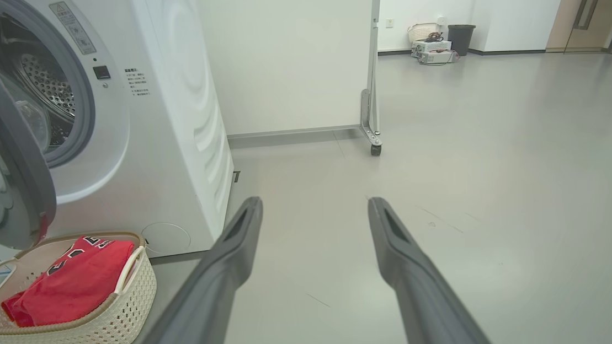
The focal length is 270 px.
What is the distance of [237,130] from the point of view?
118.5cm

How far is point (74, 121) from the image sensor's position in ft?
1.654

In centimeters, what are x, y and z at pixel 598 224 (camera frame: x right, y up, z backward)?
(72.0, -12.6, -63.5)

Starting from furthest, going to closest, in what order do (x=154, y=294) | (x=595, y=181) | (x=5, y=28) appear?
(x=595, y=181) > (x=154, y=294) > (x=5, y=28)

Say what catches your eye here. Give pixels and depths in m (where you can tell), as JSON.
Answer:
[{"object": "clothes", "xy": [79, 282], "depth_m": 0.453}, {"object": "basket", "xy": [117, 319], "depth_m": 0.448}, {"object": "washing machine", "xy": [172, 119], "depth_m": 0.511}, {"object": "steel drum", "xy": [45, 81]}]

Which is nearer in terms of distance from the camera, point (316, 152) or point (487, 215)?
point (487, 215)

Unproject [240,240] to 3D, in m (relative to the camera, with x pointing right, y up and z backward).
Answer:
(-0.020, -0.021, -0.081)

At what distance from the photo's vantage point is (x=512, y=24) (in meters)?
2.650

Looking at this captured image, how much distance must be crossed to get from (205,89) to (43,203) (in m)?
0.526

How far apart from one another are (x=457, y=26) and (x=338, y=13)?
8.135ft

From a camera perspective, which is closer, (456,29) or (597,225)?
(597,225)

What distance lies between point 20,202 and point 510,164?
1193 millimetres

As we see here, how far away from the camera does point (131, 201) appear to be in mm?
573

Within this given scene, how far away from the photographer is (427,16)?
10.398 ft

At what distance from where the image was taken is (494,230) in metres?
0.644

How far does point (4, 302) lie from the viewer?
18.70 inches

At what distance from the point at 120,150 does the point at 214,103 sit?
1.291 feet

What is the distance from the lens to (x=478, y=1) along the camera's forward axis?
2.845 meters
